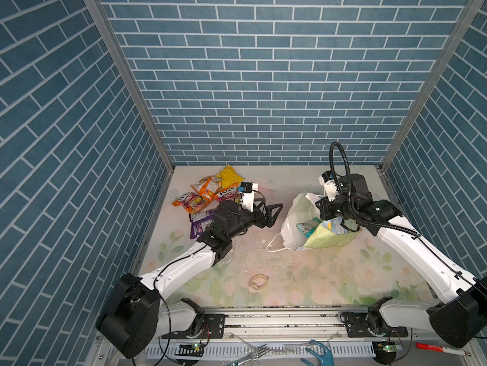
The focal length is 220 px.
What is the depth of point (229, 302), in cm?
80.9
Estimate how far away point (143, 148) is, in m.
1.033
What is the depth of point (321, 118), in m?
1.057
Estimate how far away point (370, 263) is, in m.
0.897
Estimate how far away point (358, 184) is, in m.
0.580
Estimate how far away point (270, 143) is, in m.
1.176
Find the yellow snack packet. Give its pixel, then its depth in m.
(229, 177), 1.157 m
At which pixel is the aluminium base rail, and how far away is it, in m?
(255, 323), 0.769 m
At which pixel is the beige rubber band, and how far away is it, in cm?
(254, 287), 82.0 cm
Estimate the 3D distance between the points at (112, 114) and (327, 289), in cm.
102.2
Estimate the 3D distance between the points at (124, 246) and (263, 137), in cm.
77.1
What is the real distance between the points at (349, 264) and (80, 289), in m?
0.914
